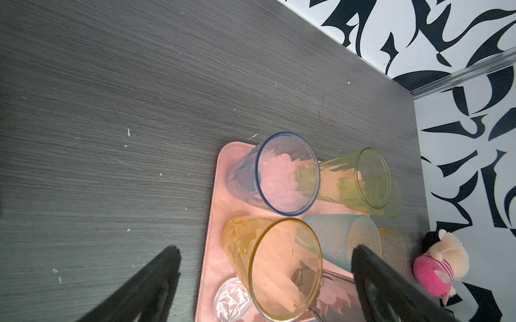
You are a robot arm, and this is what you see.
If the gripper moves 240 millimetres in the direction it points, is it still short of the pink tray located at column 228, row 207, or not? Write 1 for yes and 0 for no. 0
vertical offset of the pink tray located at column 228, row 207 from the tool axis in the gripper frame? 115 millimetres down
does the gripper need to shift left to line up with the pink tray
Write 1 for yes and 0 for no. 1
